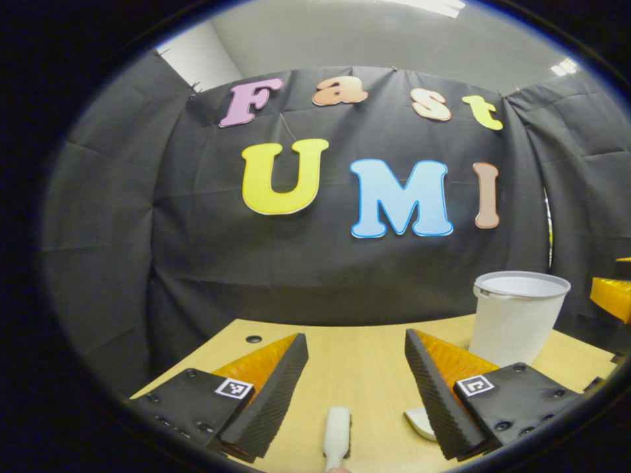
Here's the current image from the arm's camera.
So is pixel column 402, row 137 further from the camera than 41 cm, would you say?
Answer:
Yes.
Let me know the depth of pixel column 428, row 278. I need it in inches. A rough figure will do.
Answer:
It's about 30 in away.
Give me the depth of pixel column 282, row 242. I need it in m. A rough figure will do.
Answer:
0.82 m or so.
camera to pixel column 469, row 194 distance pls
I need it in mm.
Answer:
It's roughly 742 mm from the lens.
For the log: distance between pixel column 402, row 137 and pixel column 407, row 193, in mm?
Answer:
roughly 315 mm
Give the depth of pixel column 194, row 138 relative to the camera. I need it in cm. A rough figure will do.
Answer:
Estimated at 91 cm.
